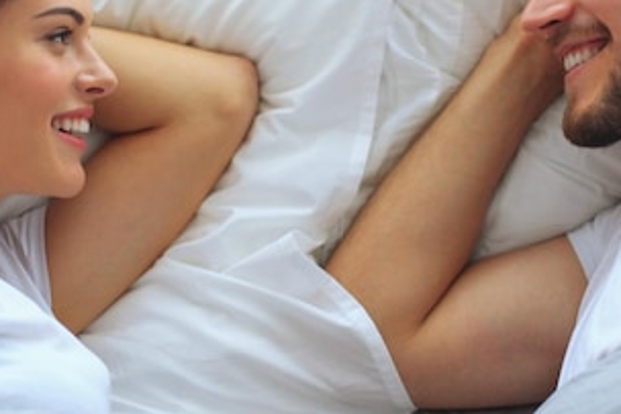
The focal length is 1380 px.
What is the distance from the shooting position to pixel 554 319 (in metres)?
1.51

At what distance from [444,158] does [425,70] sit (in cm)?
11

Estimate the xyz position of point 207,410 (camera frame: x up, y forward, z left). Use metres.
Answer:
(-0.22, 1.48, 0.11)

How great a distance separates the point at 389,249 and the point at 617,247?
25cm

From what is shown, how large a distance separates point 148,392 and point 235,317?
0.12 metres

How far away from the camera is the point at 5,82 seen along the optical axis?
1.32 m

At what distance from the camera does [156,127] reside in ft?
4.99

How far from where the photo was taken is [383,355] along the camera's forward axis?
4.93 ft

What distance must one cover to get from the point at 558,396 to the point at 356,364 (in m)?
0.32

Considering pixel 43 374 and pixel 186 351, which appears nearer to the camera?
pixel 43 374

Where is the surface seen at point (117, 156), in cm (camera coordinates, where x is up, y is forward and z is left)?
(6, 151, 21)

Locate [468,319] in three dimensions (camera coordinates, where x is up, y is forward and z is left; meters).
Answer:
(-0.12, 1.52, -0.17)

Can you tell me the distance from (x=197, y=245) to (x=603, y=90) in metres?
0.47

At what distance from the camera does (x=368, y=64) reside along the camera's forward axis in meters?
1.57

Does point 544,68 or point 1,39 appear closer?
point 1,39

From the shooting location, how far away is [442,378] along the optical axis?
1.52 m

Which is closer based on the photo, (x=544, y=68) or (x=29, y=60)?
(x=29, y=60)

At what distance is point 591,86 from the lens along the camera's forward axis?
145cm

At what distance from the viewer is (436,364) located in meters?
1.51

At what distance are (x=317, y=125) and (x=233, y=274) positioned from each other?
20 centimetres

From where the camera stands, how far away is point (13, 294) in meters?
1.27
